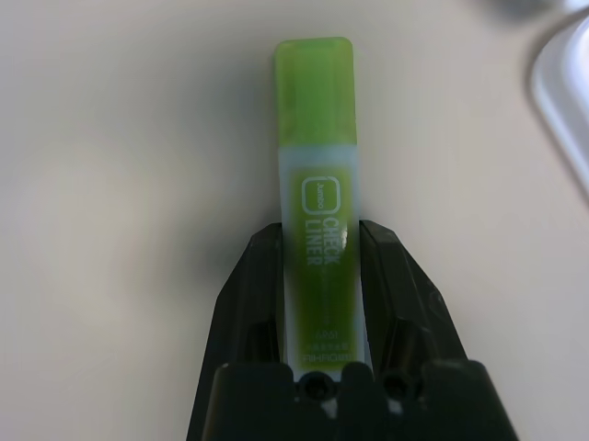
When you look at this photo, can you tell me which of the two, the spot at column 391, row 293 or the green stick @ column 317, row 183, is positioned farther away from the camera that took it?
The green stick @ column 317, row 183.

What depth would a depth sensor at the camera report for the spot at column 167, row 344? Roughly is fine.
126 mm.

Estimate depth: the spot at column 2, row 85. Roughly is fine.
123 mm.

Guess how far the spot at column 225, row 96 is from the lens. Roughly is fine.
123 mm.

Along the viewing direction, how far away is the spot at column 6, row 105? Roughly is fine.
124 mm.

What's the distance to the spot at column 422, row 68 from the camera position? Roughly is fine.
121 mm.

